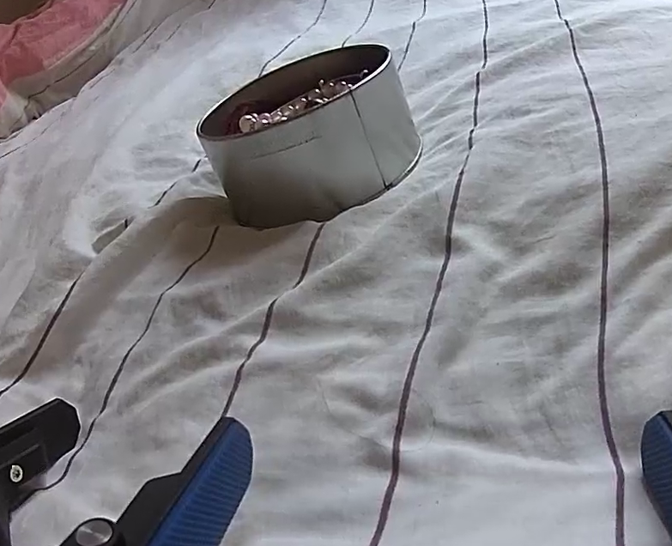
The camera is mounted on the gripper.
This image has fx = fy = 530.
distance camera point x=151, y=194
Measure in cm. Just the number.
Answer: 26.5
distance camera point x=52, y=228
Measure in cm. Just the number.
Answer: 27.2
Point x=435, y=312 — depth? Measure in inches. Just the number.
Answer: 6.2
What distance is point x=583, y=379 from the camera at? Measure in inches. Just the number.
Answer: 4.9
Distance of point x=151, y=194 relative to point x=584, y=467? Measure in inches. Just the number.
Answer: 9.4
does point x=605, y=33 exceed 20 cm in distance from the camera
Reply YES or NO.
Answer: YES
